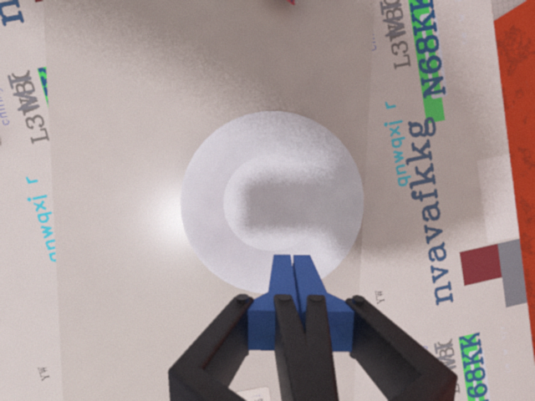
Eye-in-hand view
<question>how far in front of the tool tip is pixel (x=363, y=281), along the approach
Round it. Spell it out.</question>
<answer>ten centimetres</answer>
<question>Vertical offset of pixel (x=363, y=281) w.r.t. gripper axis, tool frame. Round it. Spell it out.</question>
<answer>down five centimetres</answer>
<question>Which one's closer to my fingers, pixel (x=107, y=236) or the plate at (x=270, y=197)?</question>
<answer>the plate</answer>
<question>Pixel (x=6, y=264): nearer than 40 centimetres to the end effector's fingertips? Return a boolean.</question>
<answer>true</answer>
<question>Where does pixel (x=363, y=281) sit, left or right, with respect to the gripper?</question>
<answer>right</answer>
